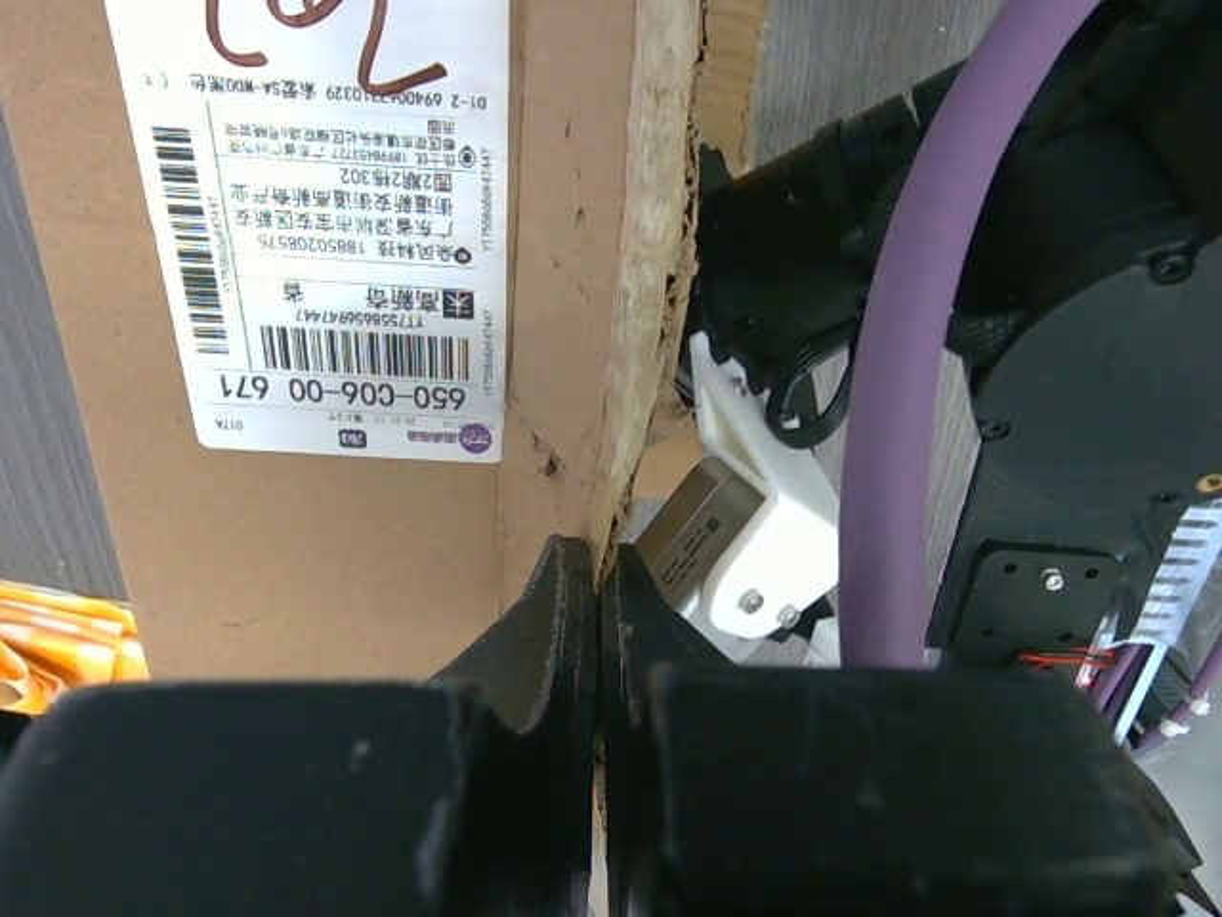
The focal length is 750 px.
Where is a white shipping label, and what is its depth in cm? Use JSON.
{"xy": [325, 138], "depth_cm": 12.0}
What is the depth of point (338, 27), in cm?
11.4
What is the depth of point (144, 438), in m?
0.145
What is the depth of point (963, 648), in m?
0.400
